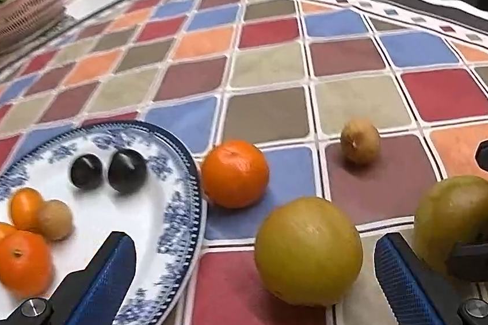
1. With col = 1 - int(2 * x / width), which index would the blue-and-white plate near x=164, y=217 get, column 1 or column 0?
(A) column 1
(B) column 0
A
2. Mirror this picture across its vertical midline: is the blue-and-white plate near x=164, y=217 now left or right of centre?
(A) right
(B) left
A
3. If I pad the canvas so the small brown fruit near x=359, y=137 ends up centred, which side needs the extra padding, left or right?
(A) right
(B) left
A
